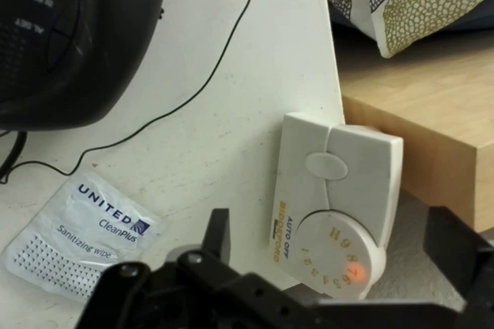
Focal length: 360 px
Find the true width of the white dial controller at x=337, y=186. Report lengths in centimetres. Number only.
7.3
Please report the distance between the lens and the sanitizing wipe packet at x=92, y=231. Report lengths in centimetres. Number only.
21.7
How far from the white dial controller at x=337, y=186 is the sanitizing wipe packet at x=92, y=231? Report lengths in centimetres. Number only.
14.6
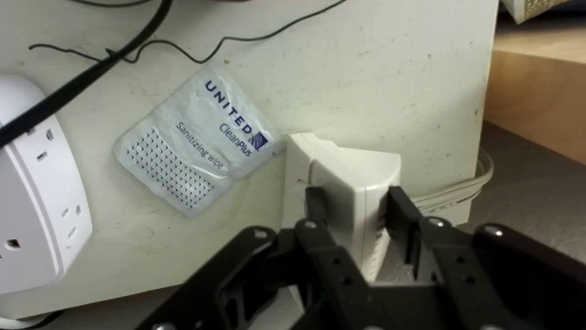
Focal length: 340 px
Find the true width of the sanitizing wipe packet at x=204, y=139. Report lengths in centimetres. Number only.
7.8
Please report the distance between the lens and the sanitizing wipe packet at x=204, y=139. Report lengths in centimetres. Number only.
18.8
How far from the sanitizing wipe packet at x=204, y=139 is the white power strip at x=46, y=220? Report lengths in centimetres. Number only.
8.5
